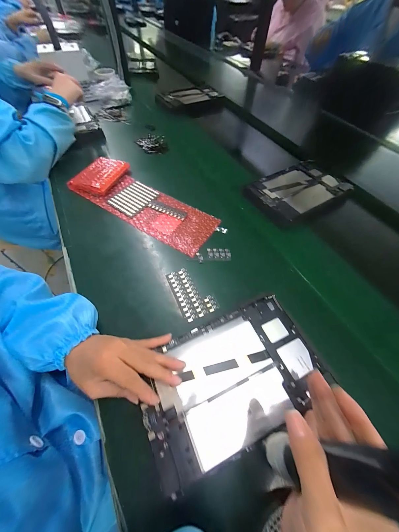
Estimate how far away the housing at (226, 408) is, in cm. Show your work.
Opposite edges: (161, 492), (333, 379)
True span ~ 27.7 cm
Span in the image = sqrt((333 - 161)**2 + (492 - 379)**2) = 206 px
Focal length ~ 200 px
Depth = focal length * true span / span in the image = 200 * 27.7 / 206 = 26.9 cm
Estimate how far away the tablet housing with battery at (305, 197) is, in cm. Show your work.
Opposite edges: (244, 192), (352, 186)
True span ~ 27.3 cm
Span in the image = sqrt((352 - 244)**2 + (192 - 186)**2) = 108 px
Depth = focal length * true span / span in the image = 200 * 27.3 / 108 = 50.6 cm
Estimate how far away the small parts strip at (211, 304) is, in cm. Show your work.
Opposite edges: (207, 295), (213, 312)
True span ~ 3.0 cm
Span in the image = sqrt((213 - 207)**2 + (312 - 295)**2) = 18 px
Depth = focal length * true span / span in the image = 200 * 3.0 / 18 = 33.3 cm
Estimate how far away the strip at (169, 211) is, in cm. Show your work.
Opposite edges: (149, 203), (185, 217)
True span ~ 8.9 cm
Span in the image = sqrt((185 - 149)**2 + (217 - 203)**2) = 39 px
Depth = focal length * true span / span in the image = 200 * 8.9 / 39 = 45.6 cm
